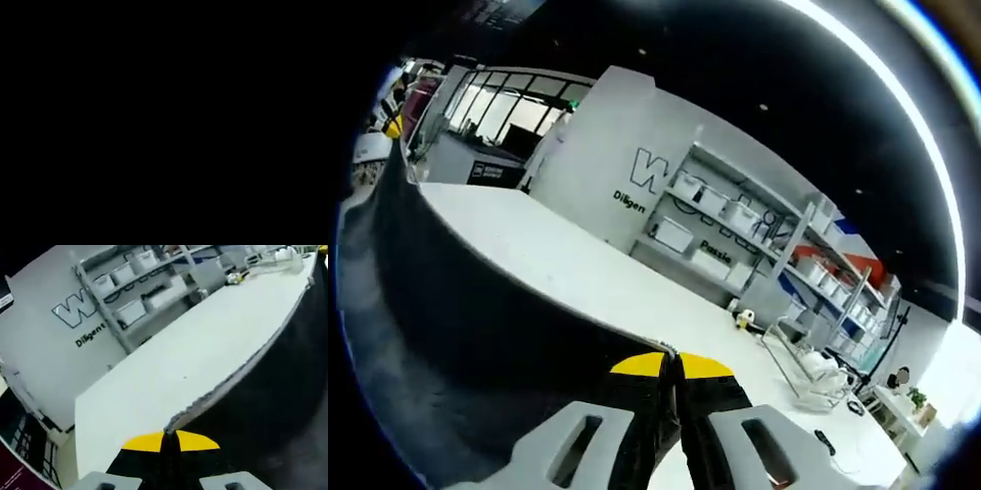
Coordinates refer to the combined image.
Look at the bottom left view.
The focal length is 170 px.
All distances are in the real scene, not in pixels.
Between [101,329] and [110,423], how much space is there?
7.333 feet

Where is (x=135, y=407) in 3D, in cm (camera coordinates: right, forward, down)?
(-9.8, 57.4, 13.8)

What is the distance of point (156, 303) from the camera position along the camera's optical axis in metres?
2.379

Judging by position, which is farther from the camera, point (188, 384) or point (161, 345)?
point (161, 345)

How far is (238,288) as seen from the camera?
1067 millimetres

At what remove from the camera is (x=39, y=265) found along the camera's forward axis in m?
1.791

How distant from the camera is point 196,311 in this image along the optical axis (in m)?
1.098

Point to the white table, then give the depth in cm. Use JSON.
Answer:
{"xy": [181, 358], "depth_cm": 68.1}

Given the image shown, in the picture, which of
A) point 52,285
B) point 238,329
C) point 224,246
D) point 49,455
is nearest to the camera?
point 238,329

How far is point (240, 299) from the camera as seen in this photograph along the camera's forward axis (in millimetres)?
867

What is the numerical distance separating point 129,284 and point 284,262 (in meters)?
2.348

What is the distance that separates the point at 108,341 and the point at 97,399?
195.9cm

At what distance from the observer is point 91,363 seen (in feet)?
8.311

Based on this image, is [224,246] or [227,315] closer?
[227,315]

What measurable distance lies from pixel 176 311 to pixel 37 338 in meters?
2.412

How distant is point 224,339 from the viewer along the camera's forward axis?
613 millimetres

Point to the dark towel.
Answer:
(286, 382)

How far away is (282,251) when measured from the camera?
0.775m

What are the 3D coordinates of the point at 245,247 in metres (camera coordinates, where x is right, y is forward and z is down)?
(1.863, 2.860, -2.703)
